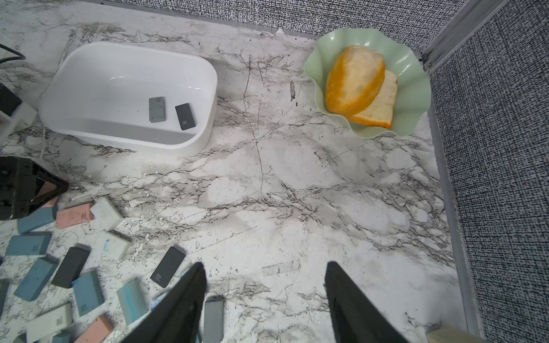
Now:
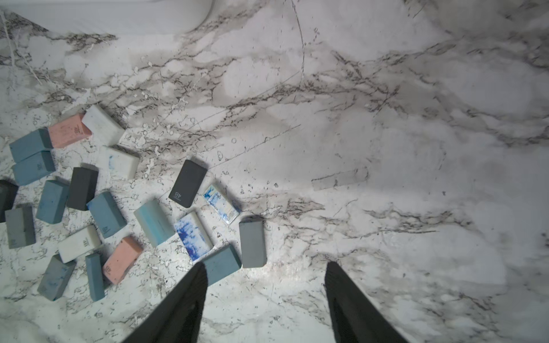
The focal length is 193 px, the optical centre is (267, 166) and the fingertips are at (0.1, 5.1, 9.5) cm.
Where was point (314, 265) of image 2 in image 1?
[260, 340]
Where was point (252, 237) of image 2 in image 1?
[213, 316]
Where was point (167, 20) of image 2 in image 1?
[174, 150]
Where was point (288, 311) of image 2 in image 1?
out of view
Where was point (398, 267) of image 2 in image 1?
[320, 341]
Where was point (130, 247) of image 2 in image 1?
[103, 325]
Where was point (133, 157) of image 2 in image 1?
[126, 241]
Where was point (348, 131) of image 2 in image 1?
[288, 233]
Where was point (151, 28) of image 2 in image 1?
[162, 151]
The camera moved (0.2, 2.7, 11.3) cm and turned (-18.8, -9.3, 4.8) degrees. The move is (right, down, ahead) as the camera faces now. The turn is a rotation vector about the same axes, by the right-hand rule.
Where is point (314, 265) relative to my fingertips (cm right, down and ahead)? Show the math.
Same point in image 1: (260, 340)
Lens distortion: small, but non-square pixels can throw off triangulation
Depth by eye ~ 20.5 cm
Right of the camera ~ 5.0 cm
Down from the camera ~ 9.8 cm
From the fingertips = (right, down, depth) - fingertips = (5.0, 9.8, 20.5) - (0.1, 5.1, 9.5) = (4.9, 4.7, 11.0) cm
Between the fingers? no
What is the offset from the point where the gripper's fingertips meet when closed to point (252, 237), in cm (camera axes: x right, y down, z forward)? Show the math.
Same point in image 1: (213, 316)
Lens distortion: small
With the camera's turn undone = (213, 316) rotated by (18.8, 9.3, -4.8) degrees = (260, 232)
Parallax in x = 260 - 252 = 8 px, too small to triangulate
Depth by eye ~ 20.4 cm
Right of the camera ~ -1.6 cm
Down from the camera ~ 7.1 cm
From the fingertips = (right, down, depth) - fingertips = (-1.6, 7.1, 20.4) - (0.1, 5.1, 9.5) = (-1.7, 2.0, 10.9) cm
Between the fingers? no
